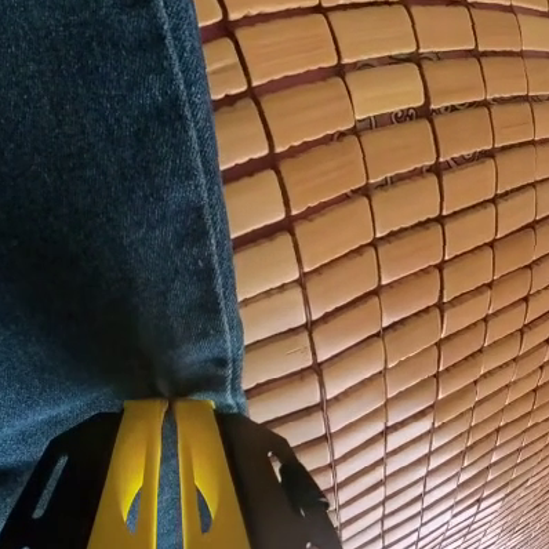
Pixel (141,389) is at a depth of 13.2cm.
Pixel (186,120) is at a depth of 11.1cm.
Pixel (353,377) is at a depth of 18.6cm.
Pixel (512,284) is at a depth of 21.5cm.
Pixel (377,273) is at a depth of 17.3cm.
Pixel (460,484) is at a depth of 27.7cm.
